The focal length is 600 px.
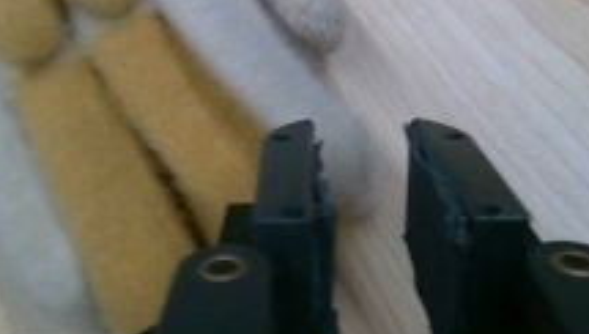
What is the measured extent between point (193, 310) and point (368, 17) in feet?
0.378

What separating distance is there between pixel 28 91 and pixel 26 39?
1.1 cm

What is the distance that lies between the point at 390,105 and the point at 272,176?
0.247ft

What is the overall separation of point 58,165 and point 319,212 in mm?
74

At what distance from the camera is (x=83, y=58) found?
0.433 feet

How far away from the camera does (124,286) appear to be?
0.104m

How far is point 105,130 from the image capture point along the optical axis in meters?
0.128

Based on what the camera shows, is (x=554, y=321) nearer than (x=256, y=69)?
Yes

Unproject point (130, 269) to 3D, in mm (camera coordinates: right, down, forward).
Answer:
(-28, 18, 105)

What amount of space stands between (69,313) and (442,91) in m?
0.103

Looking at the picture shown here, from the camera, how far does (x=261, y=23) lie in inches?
5.18

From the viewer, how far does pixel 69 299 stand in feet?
0.435

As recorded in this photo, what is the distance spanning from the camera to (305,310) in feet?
0.245

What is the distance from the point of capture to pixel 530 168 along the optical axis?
14.2 centimetres

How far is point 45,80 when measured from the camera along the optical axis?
5.17 inches

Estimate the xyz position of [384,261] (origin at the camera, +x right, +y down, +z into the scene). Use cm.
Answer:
(2.1, 2.1, 13.7)

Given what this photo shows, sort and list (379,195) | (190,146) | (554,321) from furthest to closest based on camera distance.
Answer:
1. (379,195)
2. (190,146)
3. (554,321)

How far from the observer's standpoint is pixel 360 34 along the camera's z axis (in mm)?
157

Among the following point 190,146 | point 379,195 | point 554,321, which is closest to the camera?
point 554,321

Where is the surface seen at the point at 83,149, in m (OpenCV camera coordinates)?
(-0.044, -0.004, 0.127)

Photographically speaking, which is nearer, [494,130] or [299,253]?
[299,253]

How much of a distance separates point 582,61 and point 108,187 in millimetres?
120

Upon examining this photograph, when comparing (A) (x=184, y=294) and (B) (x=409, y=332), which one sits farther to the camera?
(B) (x=409, y=332)
